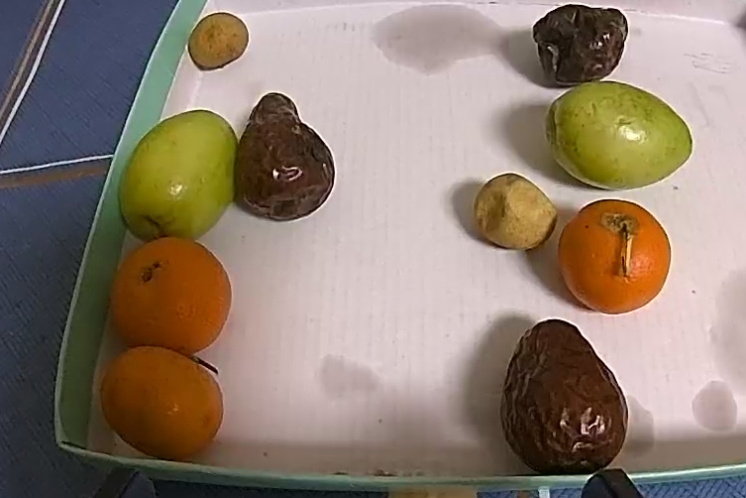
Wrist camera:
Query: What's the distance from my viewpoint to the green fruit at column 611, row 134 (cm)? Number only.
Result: 18
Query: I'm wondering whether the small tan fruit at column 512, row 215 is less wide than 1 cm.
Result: no
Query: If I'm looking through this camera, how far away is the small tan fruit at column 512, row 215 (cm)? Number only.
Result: 18
